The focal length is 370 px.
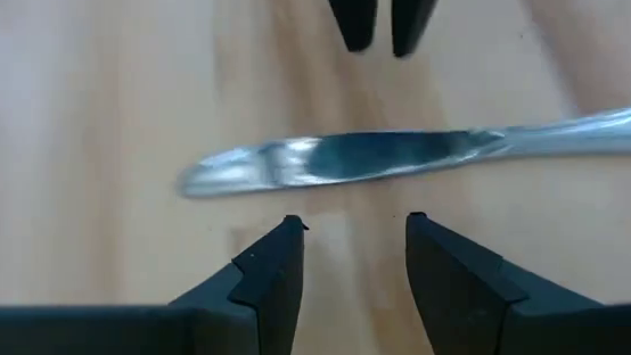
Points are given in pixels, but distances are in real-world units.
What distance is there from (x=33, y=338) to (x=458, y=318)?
6.8 cm

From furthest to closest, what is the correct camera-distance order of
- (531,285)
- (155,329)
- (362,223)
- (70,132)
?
(70,132), (362,223), (531,285), (155,329)

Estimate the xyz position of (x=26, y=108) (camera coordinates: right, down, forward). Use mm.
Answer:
(-130, -31, 167)

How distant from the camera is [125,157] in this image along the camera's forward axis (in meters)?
0.152

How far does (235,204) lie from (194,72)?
6.5 cm

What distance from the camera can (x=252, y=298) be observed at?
0.060 m

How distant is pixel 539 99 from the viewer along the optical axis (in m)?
0.138

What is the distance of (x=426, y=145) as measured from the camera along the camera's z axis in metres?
0.134

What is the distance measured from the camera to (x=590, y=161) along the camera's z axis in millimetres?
128

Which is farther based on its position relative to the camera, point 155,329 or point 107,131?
point 107,131

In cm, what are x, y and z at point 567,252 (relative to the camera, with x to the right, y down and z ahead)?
(8.4, 2.5, 11.9)

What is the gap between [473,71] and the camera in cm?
14.5

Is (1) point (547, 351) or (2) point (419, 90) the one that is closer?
(1) point (547, 351)

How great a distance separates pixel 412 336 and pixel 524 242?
0.049 meters

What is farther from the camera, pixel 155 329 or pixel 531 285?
pixel 531 285

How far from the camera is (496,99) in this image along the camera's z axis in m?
0.140

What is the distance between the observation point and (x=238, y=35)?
0.544 ft

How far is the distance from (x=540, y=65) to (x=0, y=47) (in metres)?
0.246

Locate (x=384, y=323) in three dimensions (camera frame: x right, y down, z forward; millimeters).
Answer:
(23, 48, 120)

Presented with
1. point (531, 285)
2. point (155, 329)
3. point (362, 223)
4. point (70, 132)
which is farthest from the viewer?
point (70, 132)

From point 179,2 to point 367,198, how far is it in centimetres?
13.2

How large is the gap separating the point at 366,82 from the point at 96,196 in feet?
0.386

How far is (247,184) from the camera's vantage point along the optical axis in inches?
5.53
